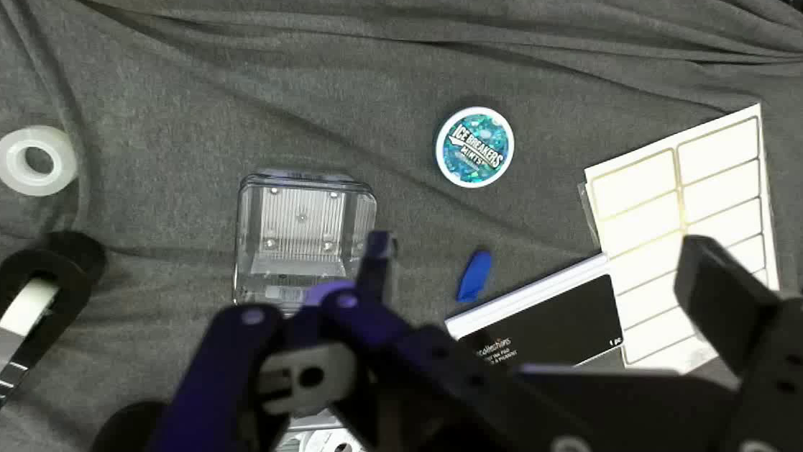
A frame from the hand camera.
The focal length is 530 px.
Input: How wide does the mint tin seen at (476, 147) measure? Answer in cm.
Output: ~7.7 centimeters
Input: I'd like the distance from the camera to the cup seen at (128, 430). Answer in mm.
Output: ~461 millimeters
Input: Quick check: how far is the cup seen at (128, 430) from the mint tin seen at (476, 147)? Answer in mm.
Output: ~397 millimeters
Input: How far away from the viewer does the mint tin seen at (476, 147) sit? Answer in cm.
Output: ~49.8 centimeters
